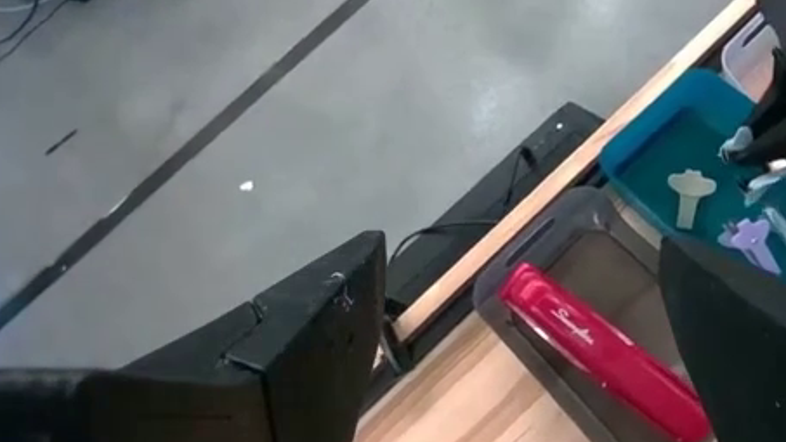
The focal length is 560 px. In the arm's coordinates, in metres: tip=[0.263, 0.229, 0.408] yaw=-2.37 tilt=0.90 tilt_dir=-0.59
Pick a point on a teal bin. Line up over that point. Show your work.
Teal bin: pixel (748, 193)
Going straight down, the gripper lands at: (611, 433)
Offset right in the picture: about 0.137 m
Offset up in the picture: about 0.186 m
Picture right, in the arm's axes = (cos(yaw), sin(yaw)) = (cos(-2.37), sin(-2.37)) = (-0.717, -0.697)
Picture up, in the arm's axes = (-sin(yaw), cos(yaw)) = (0.697, -0.717)
Move = offset right * picture right + offset up * picture up = 0.137 * (-0.717, -0.697) + 0.186 * (0.697, -0.717) = (0.031, -0.229) m
New position = tip + move = (0.263, 0.229) + (0.031, -0.229) = (0.294, 0.000) m
Length of the move = sqrt(0.031^2 + (-0.229)^2) = 0.231 m
Lined up already (within 0.02 m)? 0.231 >= 0.02, so no
